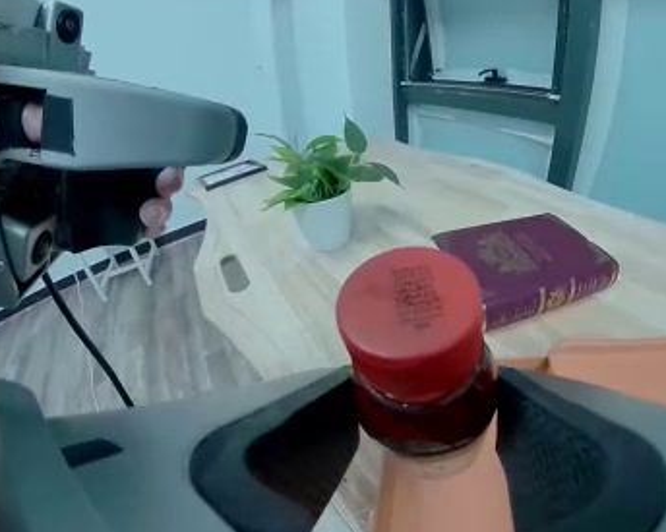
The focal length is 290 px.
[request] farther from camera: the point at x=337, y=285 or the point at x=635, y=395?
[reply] point at x=337, y=285
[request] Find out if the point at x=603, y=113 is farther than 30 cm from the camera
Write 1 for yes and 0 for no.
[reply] 1
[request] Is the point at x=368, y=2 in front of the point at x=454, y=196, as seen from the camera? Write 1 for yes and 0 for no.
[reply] 0
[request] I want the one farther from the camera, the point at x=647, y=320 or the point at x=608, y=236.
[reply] point at x=608, y=236
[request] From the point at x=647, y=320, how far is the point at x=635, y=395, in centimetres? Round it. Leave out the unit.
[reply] 19
